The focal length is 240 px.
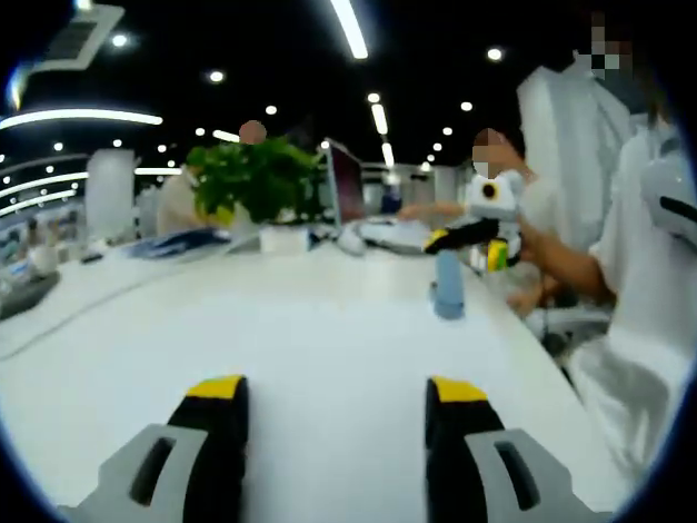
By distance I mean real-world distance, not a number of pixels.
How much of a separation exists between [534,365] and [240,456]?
7.36 inches

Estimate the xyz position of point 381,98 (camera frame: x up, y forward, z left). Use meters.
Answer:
(2.770, 3.323, -0.569)

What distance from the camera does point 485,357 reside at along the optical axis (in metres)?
0.140

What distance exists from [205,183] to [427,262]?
1.586ft

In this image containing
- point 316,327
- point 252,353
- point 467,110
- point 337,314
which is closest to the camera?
point 252,353

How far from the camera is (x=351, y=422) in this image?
0.095 m

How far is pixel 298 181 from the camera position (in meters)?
0.529

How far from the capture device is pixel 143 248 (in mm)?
423

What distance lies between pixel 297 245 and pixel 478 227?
33.2cm

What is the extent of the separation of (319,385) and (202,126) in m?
5.418

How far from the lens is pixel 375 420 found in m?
0.096

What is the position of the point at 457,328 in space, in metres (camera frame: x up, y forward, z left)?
(-0.057, 0.183, -0.094)

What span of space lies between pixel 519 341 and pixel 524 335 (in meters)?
0.013

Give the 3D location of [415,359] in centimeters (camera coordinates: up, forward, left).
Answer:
(-6.5, 14.4, -4.5)

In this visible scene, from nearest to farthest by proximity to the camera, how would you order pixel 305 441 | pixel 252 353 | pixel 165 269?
pixel 305 441
pixel 252 353
pixel 165 269

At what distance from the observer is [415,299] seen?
9.69 inches

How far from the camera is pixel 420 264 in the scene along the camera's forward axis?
40.5 centimetres

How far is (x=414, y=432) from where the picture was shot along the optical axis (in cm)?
8.6

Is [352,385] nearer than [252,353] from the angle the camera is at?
Yes

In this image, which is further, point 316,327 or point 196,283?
point 196,283

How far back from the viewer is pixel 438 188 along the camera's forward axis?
18.645ft

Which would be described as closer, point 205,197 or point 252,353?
point 252,353

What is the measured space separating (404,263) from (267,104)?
14.409 feet
